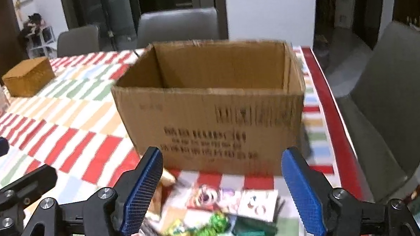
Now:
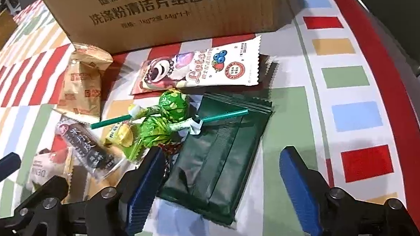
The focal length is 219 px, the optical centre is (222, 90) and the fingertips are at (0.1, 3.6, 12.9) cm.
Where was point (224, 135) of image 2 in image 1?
out of view
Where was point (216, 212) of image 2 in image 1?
out of view
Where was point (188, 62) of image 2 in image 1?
[230, 197]
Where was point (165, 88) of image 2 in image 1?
[214, 209]
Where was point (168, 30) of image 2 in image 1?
[214, 166]
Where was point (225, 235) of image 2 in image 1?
out of view
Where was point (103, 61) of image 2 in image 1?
[168, 180]
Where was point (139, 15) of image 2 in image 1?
[199, 155]
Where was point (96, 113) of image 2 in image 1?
[157, 212]
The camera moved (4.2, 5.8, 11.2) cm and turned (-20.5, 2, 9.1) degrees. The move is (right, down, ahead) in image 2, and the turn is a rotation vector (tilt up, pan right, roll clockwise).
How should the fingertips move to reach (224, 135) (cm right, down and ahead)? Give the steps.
Same point in image 1: out of view, so can't triangulate
Estimated depth ~ 14.0 cm
Right of the camera = (x - centre x) * depth / focal length = (224 - 222) * 14.0 / 219 = 0.1 cm
Down from the camera = (y - centre y) * depth / focal length = (135 - 90) * 14.0 / 219 = 2.9 cm
From the fingertips = (right, down, depth) - fingertips = (0.1, 2.9, 14.0) - (0.1, 3.6, 12.9) = (0.0, -0.7, 1.1) cm
If I closed now, would that point be between the fingertips? maybe
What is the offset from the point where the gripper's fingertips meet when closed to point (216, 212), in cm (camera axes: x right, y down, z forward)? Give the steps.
Same point in image 1: out of view, so can't triangulate
Estimated depth ~ 11.5 cm
Right of the camera ~ -0.3 cm
Down from the camera ~ 7.3 cm
From the fingertips = (right, down, depth) - fingertips = (-0.3, 7.3, 11.5) - (0.1, 3.6, 12.9) = (-0.4, 3.7, -1.4) cm
If I closed now, would that point be between the fingertips? no
